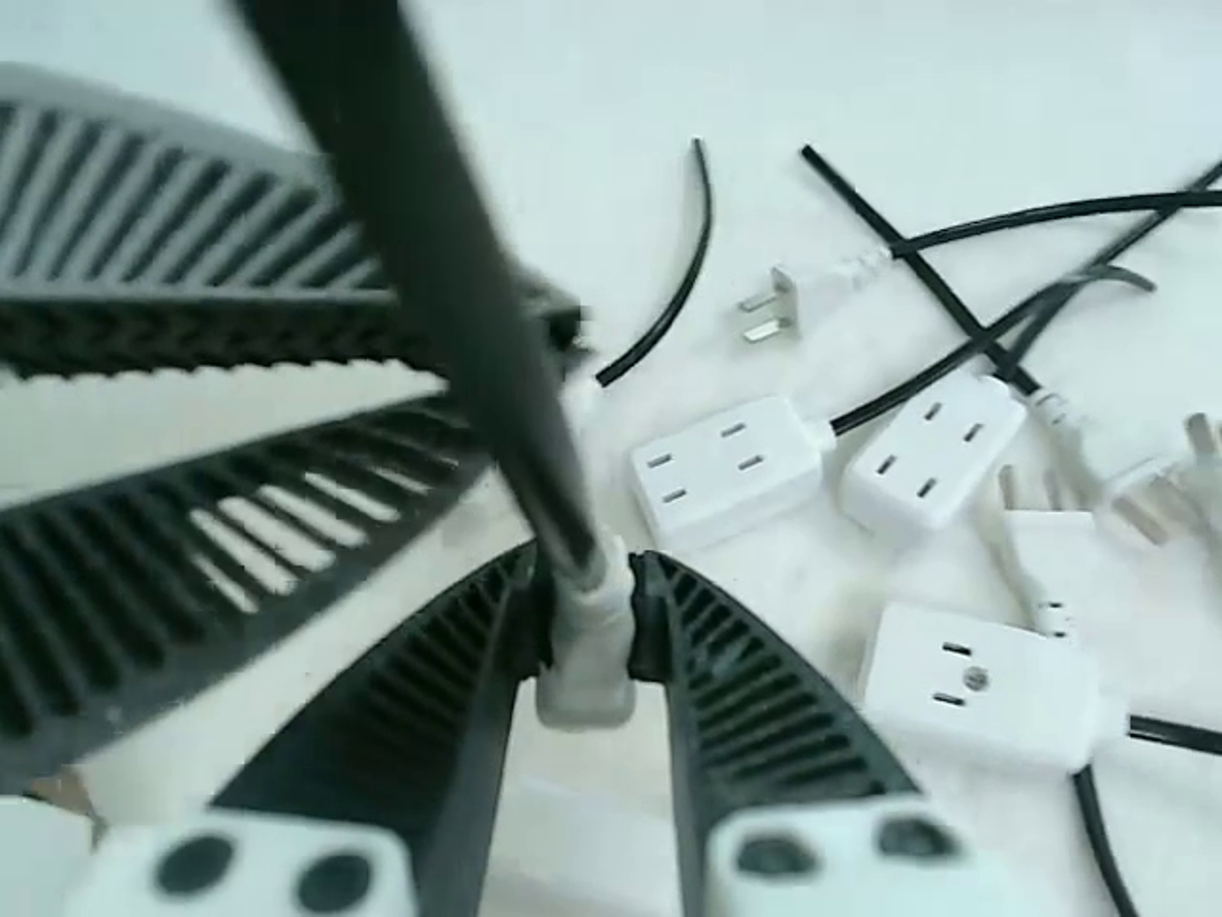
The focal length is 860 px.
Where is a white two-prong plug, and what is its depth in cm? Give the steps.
Pixel: (583, 661)
Edges: (552, 632), (634, 632)
Size in the image = 634 − 552 = 82 px
Real size ≈ 1.2 cm
Distance = focal length × real size ÷ size in the image = 860 × 1.2 ÷ 82 = 12.6 cm
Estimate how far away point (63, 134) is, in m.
0.075
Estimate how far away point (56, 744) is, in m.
0.068
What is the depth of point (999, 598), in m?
0.225
